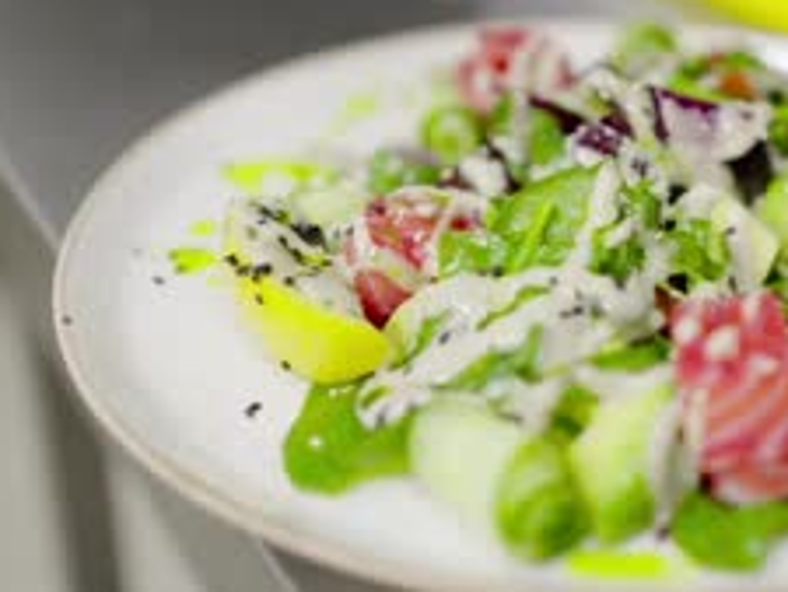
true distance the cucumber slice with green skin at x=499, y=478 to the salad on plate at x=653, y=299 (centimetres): 7.3
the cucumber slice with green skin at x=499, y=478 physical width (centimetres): 2.4
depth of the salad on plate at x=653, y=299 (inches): 25.6
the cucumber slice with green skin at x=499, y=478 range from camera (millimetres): 599
